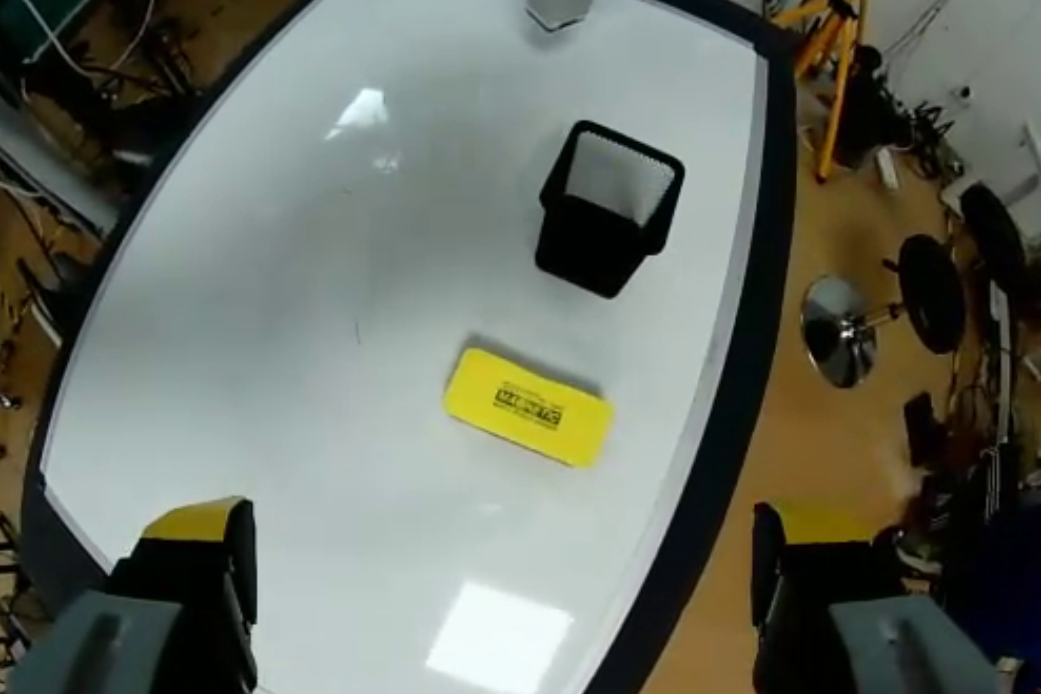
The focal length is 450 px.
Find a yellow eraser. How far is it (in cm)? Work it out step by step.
Pixel: (557, 420)
Edge pixels: (454, 378), (604, 440)
Span in the image = √((604 - 454)² + (440 - 378)²) = 162 px
Physical span ≈ 10.9 cm
Distance from the camera = focal length × physical span / span in the image = 450 × 10.9 / 162 = 30.3 cm
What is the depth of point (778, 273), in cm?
35.6
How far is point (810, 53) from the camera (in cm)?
109.8
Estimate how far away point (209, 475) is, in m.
0.291
